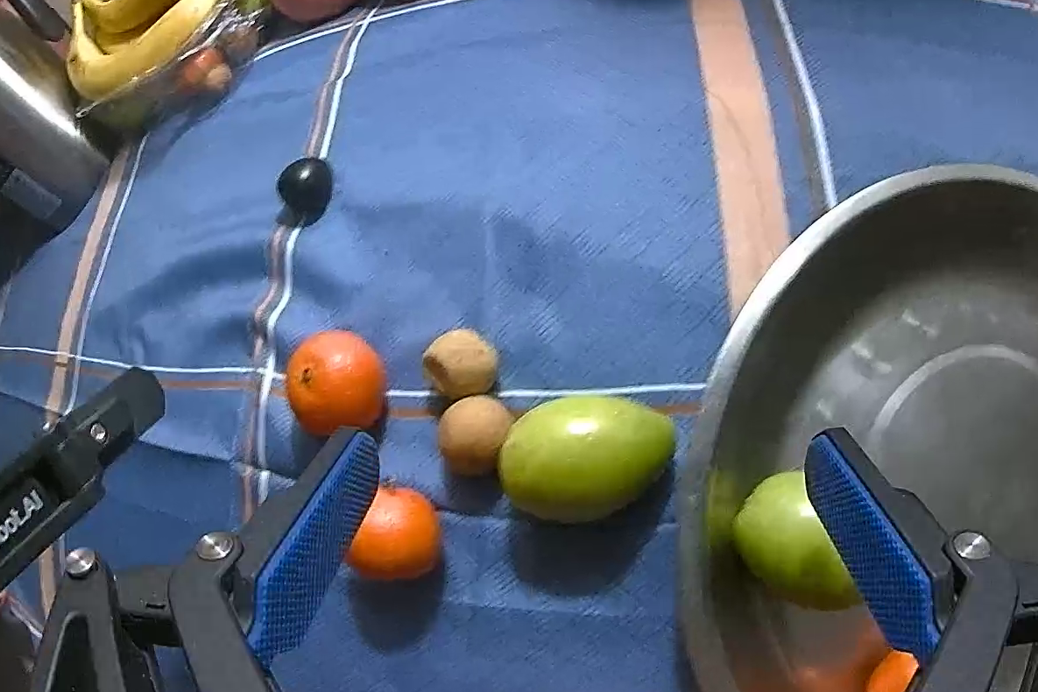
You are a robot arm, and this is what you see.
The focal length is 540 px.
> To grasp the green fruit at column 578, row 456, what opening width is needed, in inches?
Close to 2.0 inches.
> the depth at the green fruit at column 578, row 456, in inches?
The green fruit at column 578, row 456 sits about 5.8 inches away.
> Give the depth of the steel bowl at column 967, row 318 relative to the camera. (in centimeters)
17.0 centimeters, roughly.
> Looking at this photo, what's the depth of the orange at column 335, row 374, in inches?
Roughly 6.7 inches.
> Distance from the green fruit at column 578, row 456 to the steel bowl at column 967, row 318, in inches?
It comes to 6.1 inches.
